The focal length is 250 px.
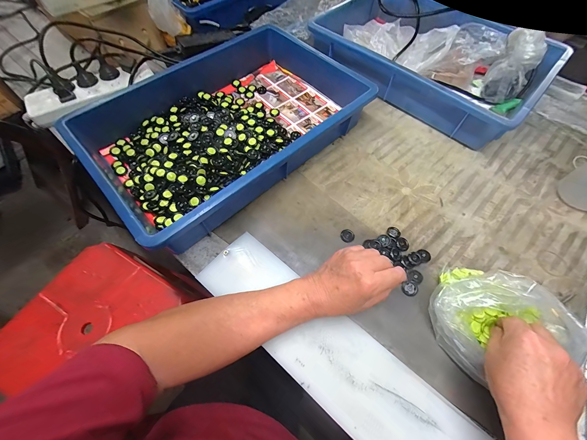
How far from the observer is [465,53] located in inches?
18.97

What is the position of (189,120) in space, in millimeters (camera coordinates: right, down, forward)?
(-181, -173, 433)

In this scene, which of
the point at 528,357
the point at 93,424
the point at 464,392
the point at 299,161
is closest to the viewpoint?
the point at 93,424

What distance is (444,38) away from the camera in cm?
48.4

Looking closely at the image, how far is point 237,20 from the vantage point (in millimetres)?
577

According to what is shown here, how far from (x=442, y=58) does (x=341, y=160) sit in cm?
28.7

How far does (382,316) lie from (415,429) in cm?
11.4

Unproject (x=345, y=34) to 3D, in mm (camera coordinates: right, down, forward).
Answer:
(108, -384, 516)

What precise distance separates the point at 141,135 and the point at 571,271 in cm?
69.4

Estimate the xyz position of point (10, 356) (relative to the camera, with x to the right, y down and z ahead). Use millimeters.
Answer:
(-512, 246, 451)

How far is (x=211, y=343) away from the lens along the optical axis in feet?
0.83

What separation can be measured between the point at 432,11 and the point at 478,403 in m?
0.70

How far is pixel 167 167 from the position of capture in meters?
0.39

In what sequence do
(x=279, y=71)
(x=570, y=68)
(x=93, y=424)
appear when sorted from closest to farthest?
(x=93, y=424) < (x=279, y=71) < (x=570, y=68)

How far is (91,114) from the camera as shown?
0.40m

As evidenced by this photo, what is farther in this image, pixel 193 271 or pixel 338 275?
pixel 193 271

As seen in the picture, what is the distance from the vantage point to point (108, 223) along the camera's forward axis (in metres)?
0.57

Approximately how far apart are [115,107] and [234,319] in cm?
39.4

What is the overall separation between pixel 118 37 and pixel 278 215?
0.48 meters

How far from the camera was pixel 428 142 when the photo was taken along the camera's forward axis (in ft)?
1.52

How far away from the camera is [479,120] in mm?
413

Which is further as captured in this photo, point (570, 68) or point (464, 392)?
point (570, 68)
